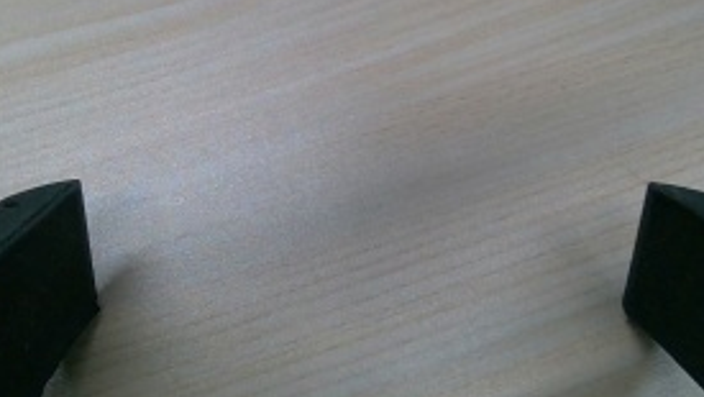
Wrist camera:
Input: What is the direct line distance between point (390, 324) and point (549, 85)?
[a] 8.3 inches
[b] 15.4 inches
[c] 2.4 inches
[d] 4.5 inches
Output: c
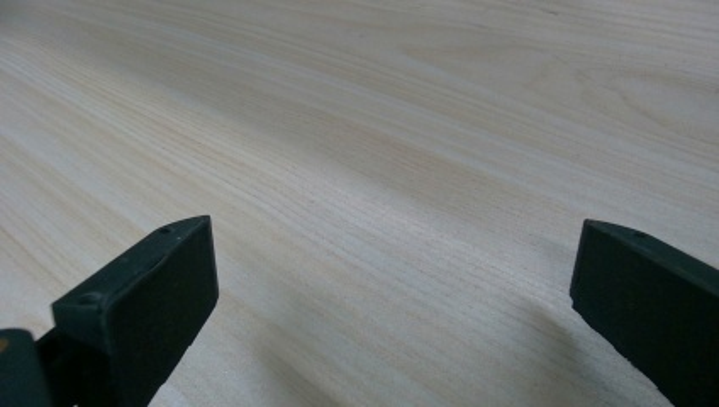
Input: What is the direct line distance between point (183, 256) and point (691, 368)?
[a] 3.7 inches
[b] 5.9 inches
Output: a
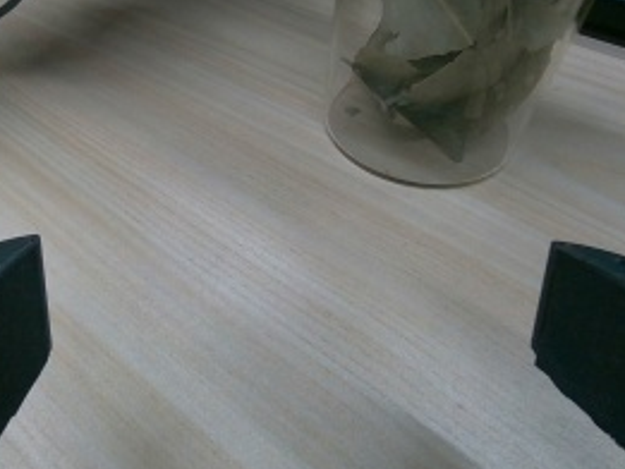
Input: What is the direct line distance between point (348, 180) and point (539, 242)?
[a] 2.2 inches
[b] 1.2 inches
Output: a
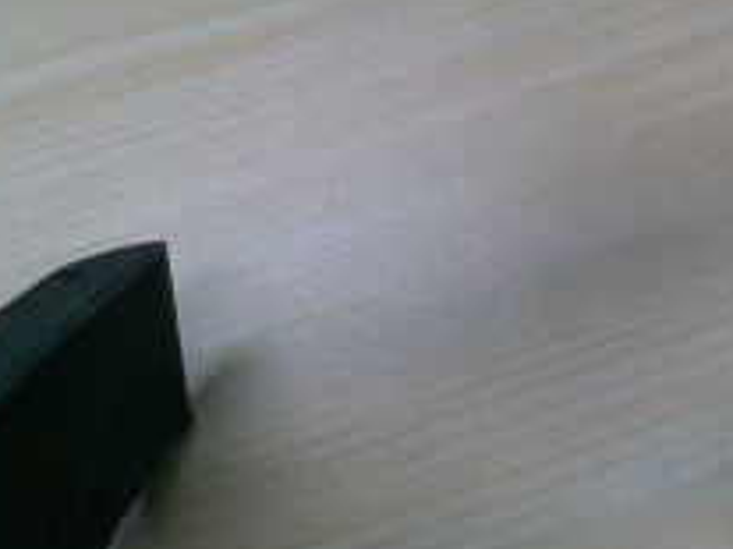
Input: What is the direct line distance between point (709, 100) and point (656, 334)?
[a] 1.6 inches
[b] 0.9 inches
[c] 2.7 inches
[d] 0.5 inches
Output: a
